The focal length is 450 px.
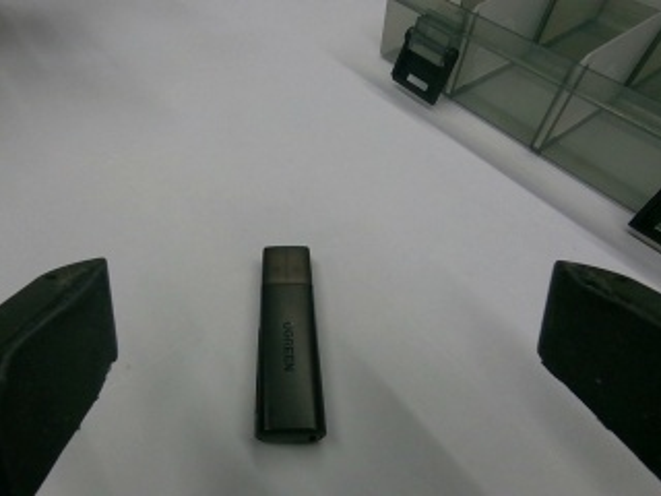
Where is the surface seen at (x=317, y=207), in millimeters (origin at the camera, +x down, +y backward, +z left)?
(-15, -173, 6)

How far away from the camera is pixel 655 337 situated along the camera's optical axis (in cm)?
7.1

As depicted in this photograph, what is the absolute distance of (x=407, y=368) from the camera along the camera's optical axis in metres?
0.136

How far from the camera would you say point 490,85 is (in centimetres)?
19.7

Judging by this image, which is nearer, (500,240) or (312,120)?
(500,240)

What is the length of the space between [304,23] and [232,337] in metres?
0.202

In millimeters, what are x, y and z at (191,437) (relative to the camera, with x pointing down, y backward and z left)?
(51, -119, 38)

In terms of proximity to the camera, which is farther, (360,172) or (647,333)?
(360,172)

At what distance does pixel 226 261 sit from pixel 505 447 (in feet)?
0.331

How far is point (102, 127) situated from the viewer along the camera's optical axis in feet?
0.640

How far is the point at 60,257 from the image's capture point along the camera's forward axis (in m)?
0.151

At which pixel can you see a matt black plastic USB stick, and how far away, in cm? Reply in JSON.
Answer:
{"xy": [290, 344], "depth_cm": 12.8}

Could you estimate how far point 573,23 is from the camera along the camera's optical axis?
0.221m

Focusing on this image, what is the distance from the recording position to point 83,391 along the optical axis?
72mm

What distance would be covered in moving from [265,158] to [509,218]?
0.325 feet

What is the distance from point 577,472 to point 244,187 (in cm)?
14.0

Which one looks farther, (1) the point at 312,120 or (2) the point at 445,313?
(1) the point at 312,120

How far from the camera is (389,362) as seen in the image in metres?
0.137
